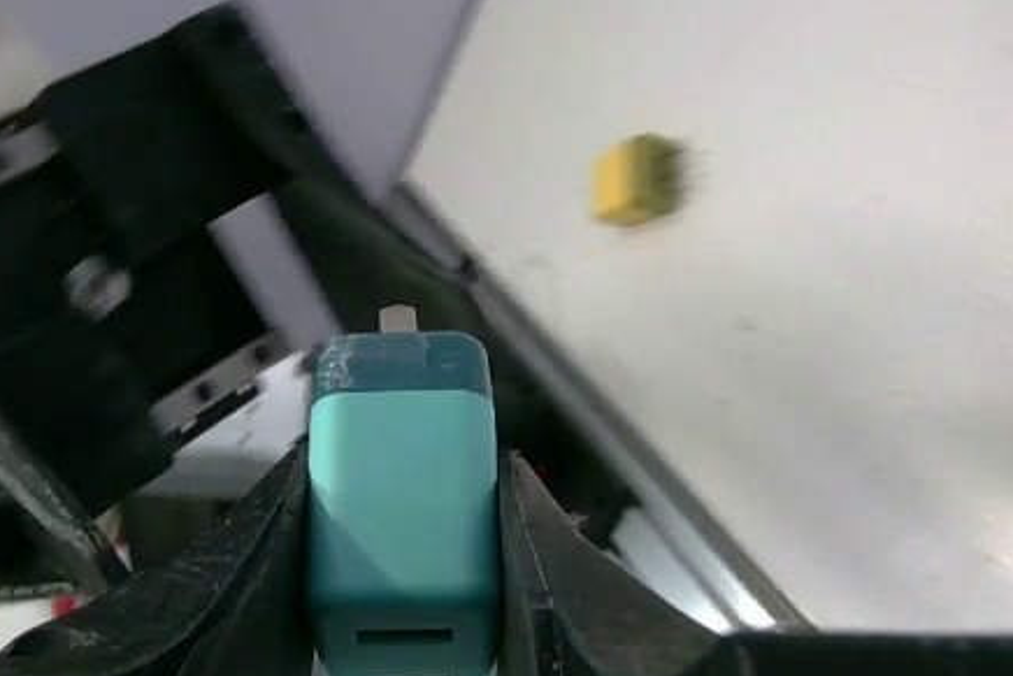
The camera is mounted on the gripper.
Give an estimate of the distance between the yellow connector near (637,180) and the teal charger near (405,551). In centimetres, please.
41.6 cm
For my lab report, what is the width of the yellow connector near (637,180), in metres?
0.049 m
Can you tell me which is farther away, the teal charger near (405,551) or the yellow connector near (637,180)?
the yellow connector
